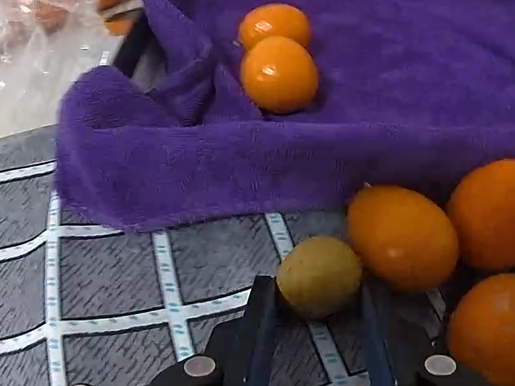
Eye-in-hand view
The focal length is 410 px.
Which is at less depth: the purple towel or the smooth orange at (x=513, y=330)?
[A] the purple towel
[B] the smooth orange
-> [B] the smooth orange
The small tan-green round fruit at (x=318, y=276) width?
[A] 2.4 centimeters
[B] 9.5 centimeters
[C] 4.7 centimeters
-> [A] 2.4 centimeters
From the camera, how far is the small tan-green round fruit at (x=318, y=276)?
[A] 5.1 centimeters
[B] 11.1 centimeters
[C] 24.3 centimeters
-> [B] 11.1 centimeters
